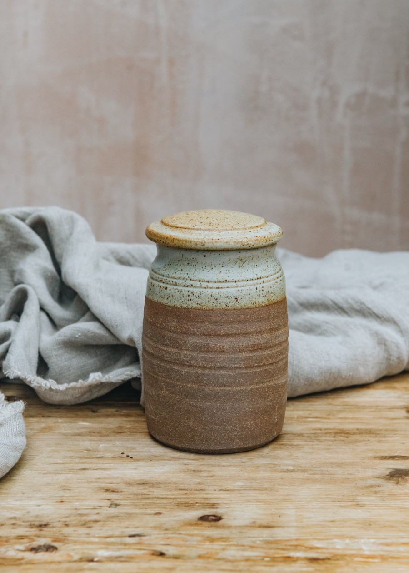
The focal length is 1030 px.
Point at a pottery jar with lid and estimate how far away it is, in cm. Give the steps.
Position in the image: (214, 333)
Edge pixels: (214, 209), (216, 451)
Size in pixels = sqrt((216 - 214)**2 + (451 - 209)**2) = 242 px
True size ~ 17.1 cm
Distance from the camera = focal length * true size / size in pixels = 1030 * 17.1 / 242 = 72.8 cm
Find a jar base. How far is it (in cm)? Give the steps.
Position in the image: (214, 450)
Edge pixels: (150, 435), (275, 439)
Size in pixels = sqrt((275 - 150)**2 + (439 - 435)**2) = 125 px
True size ~ 9.1 cm
Distance from the camera = focal length * true size / size in pixels = 1030 * 9.1 / 125 = 75.0 cm
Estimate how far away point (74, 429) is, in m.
0.794
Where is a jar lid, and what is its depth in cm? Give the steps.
Position in the image: (213, 231)
Edge pixels: (146, 229), (281, 231)
Size in pixels = sqrt((281 - 146)**2 + (231 - 229)**2) = 135 px
True size ~ 9.4 cm
Distance from the camera = focal length * true size / size in pixels = 1030 * 9.4 / 135 = 71.7 cm
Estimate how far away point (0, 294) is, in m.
0.907
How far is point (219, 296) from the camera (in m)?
0.716
